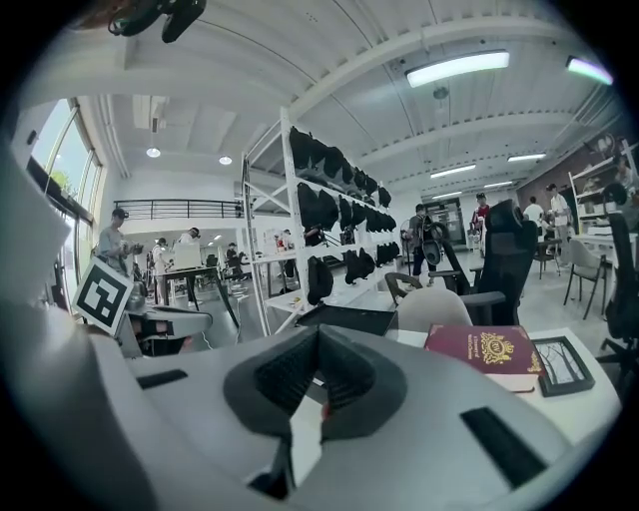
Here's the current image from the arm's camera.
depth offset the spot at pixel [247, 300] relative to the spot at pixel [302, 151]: 1793 mm
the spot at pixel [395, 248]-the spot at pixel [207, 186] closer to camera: The spot at pixel [395, 248]
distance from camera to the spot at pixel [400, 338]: 334 mm
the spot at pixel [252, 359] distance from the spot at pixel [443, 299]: 702 mm
